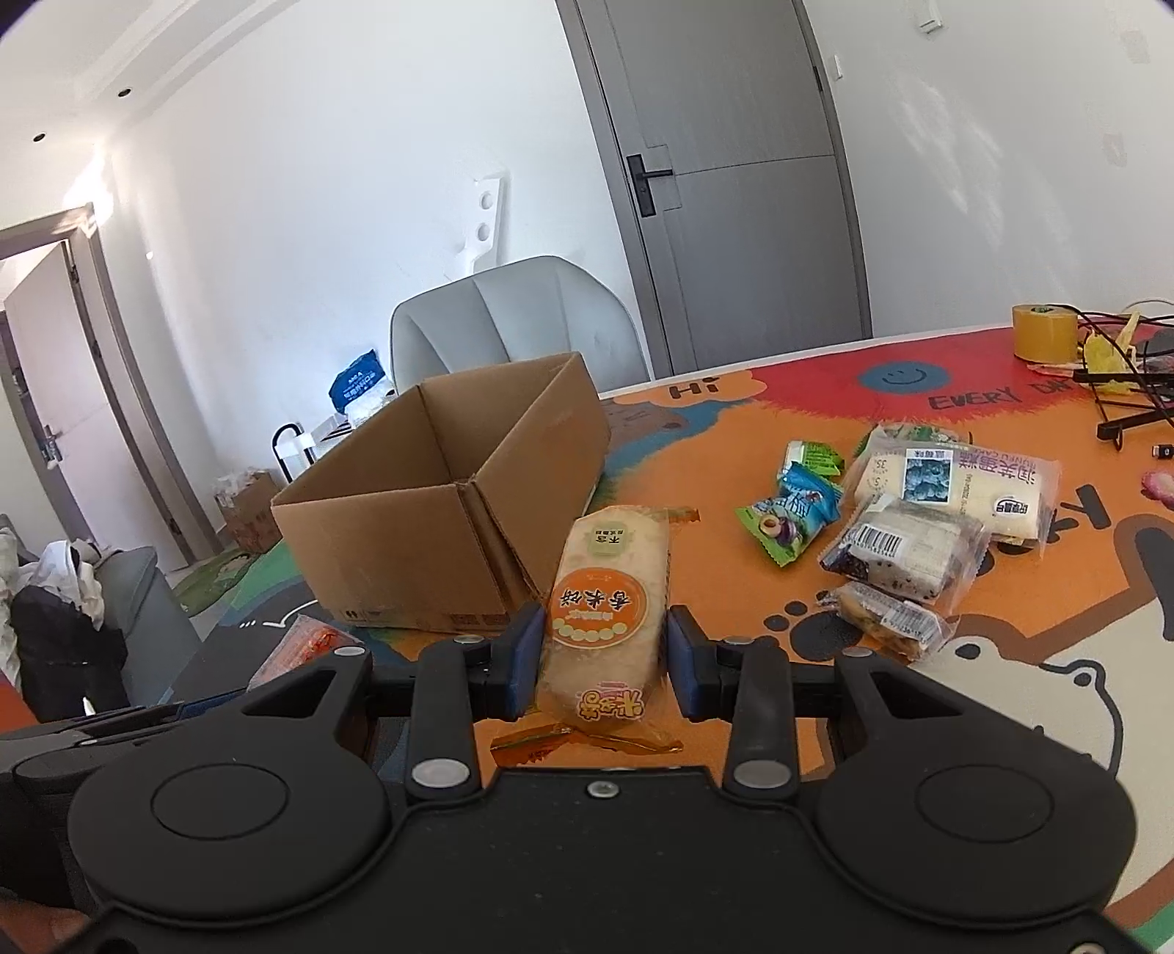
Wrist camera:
Suppose the image were accidentally flipped top-to-bottom. On which side of centre would the tape roll then be, left or right? -> right
Assuming x increases rightward, does the tape roll have a smaller x-coordinate than the image's centre pixel? -> no
